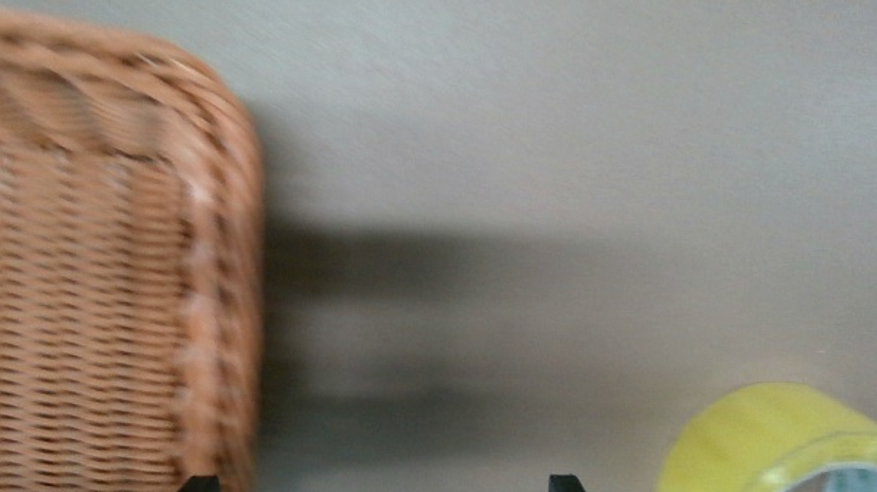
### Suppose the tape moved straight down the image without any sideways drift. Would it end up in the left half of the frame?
no

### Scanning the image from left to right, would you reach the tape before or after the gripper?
after

